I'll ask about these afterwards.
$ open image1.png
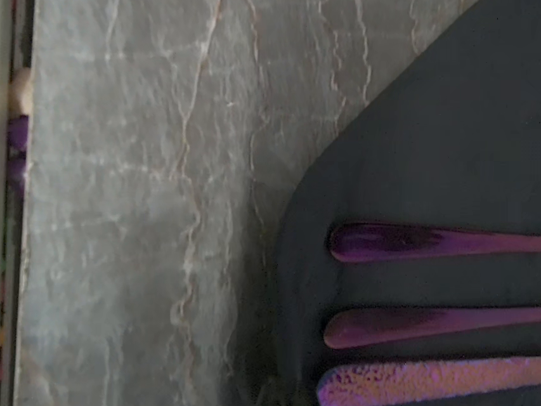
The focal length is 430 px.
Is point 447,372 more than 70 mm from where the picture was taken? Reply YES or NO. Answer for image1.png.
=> YES
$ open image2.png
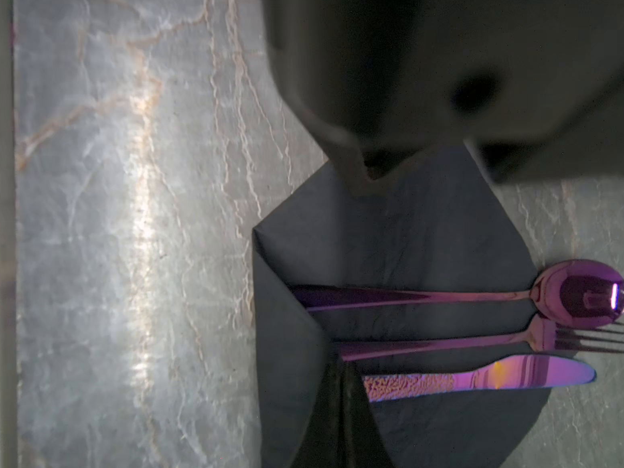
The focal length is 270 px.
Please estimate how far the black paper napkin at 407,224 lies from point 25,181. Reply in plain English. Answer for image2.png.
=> In the real scene, the black paper napkin at 407,224 and point 25,181 are separated by 160 mm, point to point.
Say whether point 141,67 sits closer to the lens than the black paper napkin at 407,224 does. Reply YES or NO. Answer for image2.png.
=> YES
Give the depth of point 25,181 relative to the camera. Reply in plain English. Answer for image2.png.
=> The estimated depth of point 25,181 from the camera is 111 mm.
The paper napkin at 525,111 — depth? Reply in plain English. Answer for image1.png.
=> From the lens, the paper napkin at 525,111 is about 136 mm away.
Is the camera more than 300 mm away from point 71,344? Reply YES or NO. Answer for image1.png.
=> NO
